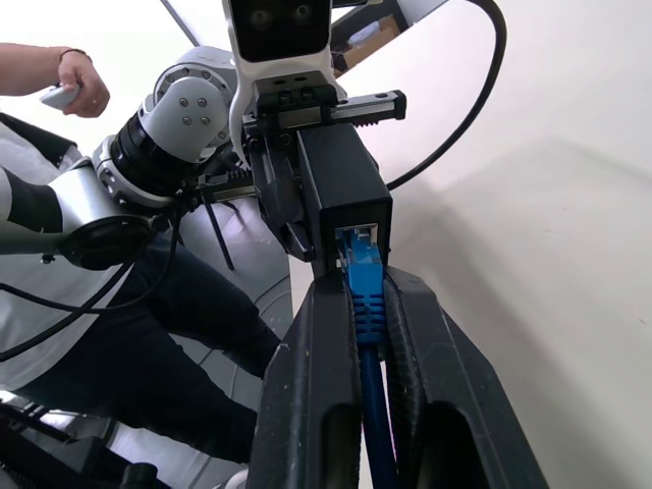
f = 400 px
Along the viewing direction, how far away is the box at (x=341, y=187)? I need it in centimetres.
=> 10.9 centimetres
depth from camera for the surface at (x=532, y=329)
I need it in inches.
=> 7.8 inches
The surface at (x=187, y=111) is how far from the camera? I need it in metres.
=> 0.238 metres
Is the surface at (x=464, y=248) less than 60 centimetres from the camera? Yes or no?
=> Yes
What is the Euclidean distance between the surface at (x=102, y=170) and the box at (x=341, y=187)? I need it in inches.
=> 9.2 inches
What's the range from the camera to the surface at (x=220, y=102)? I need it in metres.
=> 0.236 metres
